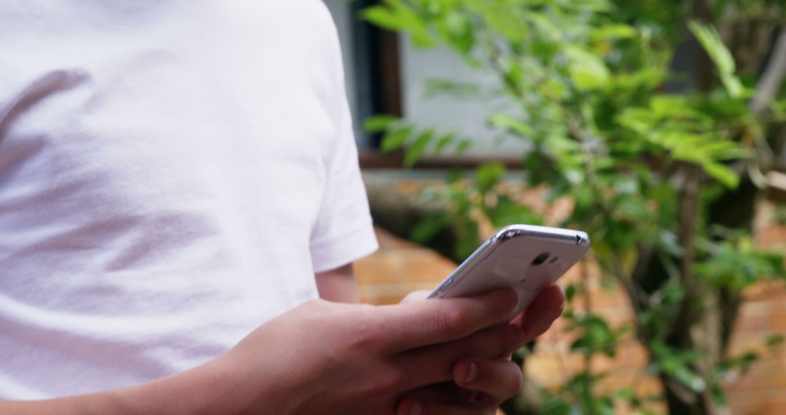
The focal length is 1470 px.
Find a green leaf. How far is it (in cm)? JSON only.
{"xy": [718, 57], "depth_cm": 157.7}
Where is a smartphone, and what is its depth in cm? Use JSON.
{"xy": [517, 263], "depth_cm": 91.2}
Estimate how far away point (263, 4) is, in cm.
110.8
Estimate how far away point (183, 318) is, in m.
0.978
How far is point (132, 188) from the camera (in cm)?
97.8
